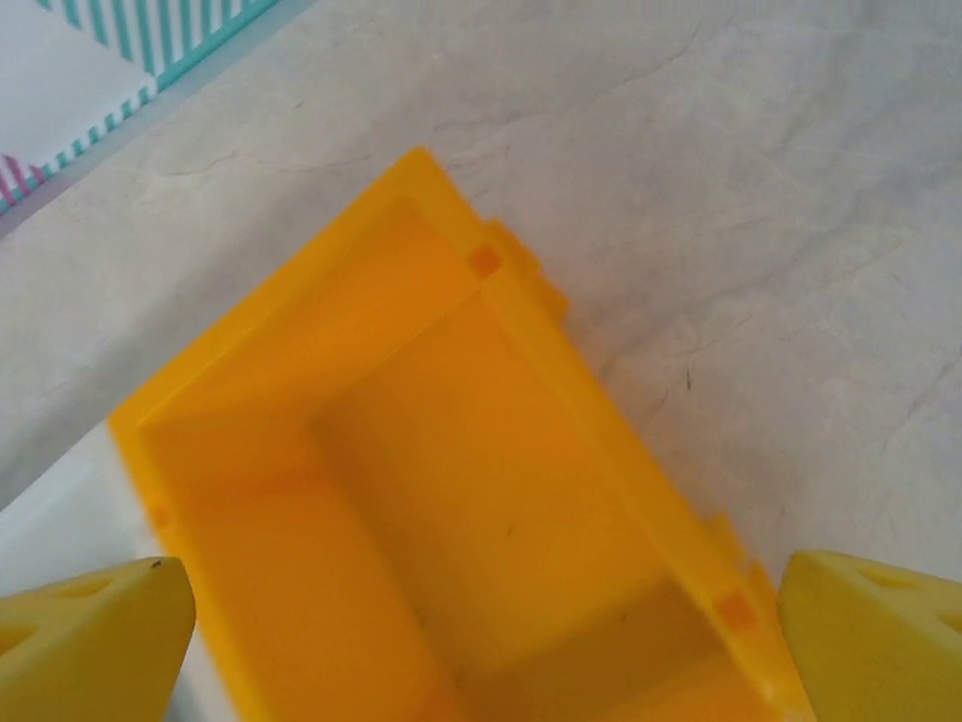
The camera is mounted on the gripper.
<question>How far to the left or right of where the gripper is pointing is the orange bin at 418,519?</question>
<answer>0.022 metres left.</answer>
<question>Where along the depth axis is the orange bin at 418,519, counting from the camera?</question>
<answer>0.217 metres.</answer>
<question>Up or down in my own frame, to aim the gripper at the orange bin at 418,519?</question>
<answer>Down.</answer>
